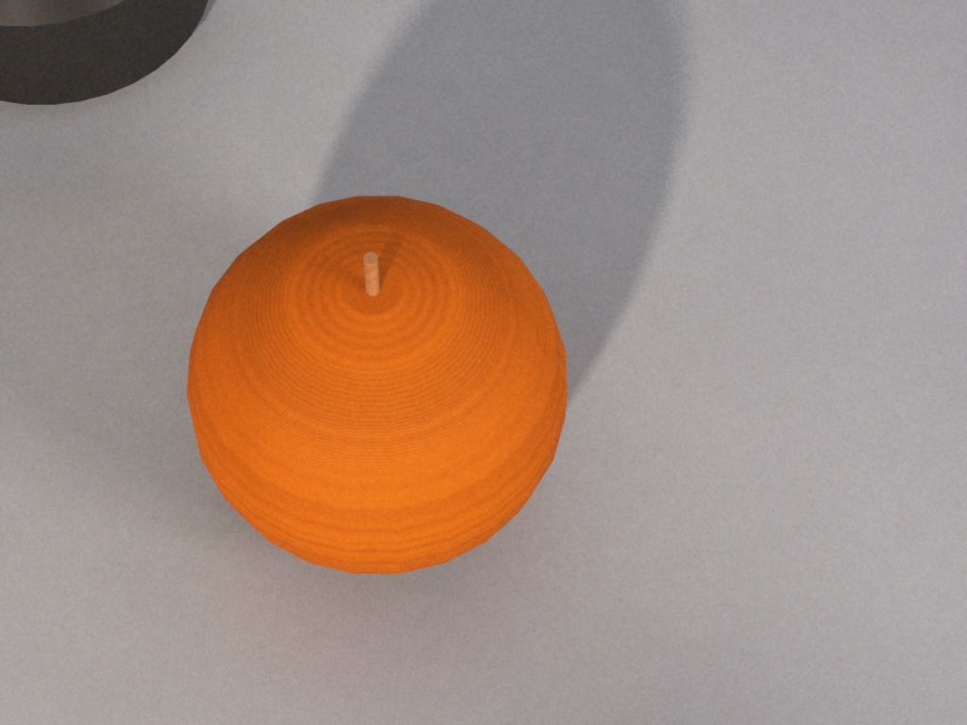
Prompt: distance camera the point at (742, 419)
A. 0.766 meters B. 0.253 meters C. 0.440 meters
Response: C.

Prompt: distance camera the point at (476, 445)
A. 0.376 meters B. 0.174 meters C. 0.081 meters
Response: A.

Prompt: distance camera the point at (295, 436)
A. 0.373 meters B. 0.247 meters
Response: A.

